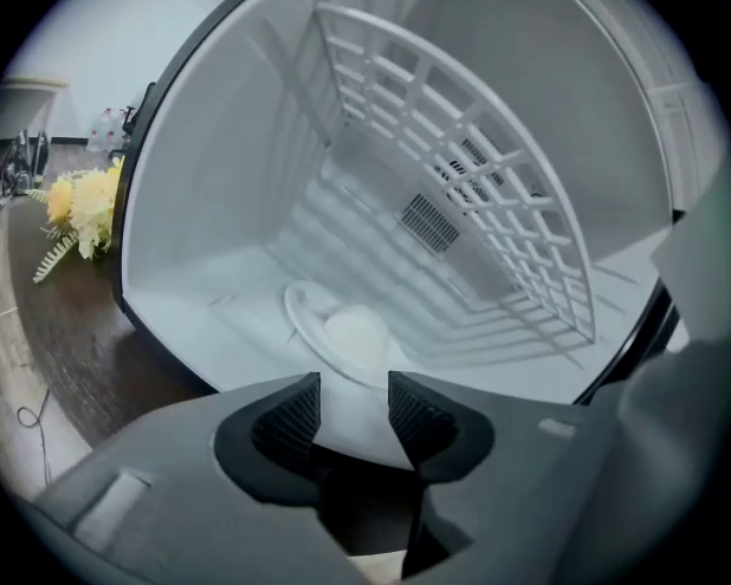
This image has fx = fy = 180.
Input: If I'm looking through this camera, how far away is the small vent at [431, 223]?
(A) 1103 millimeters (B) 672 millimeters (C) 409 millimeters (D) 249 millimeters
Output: D
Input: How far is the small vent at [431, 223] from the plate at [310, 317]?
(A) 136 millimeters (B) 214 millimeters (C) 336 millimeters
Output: B
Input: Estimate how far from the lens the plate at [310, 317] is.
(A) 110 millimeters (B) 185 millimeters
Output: B
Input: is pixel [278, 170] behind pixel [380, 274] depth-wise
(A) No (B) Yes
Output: A
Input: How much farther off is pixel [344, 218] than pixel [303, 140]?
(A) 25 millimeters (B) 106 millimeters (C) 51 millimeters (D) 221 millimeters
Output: B
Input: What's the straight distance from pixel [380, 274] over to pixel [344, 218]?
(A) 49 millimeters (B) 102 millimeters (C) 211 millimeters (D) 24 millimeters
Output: B
